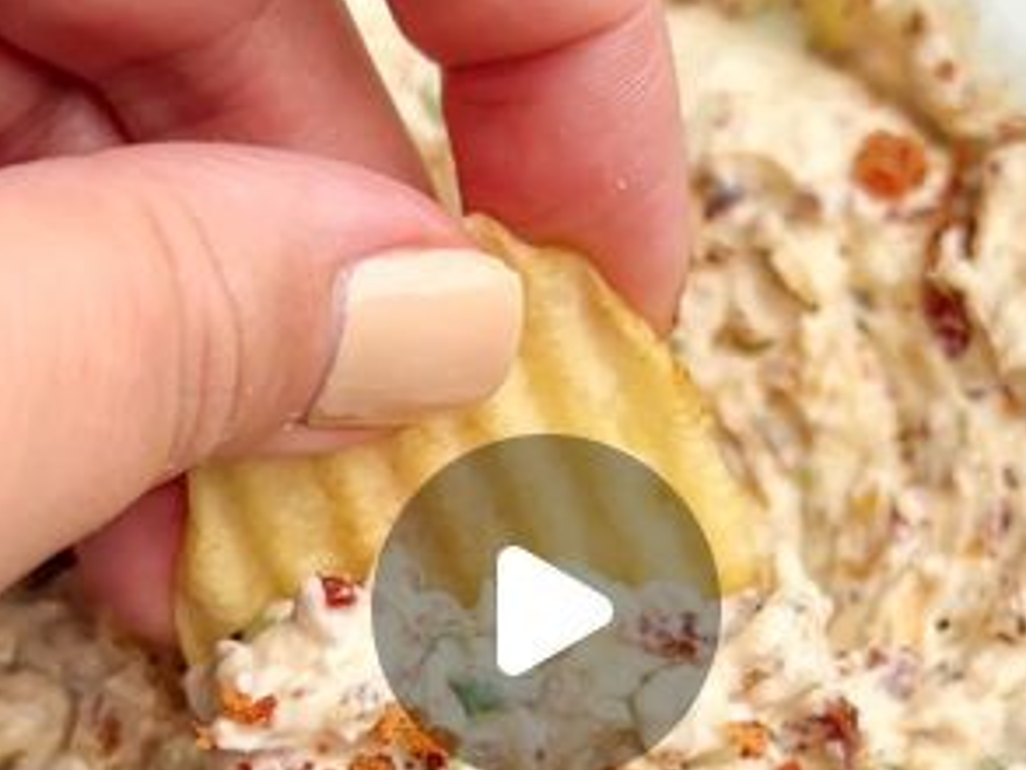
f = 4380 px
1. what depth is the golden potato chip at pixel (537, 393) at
33.6 centimetres
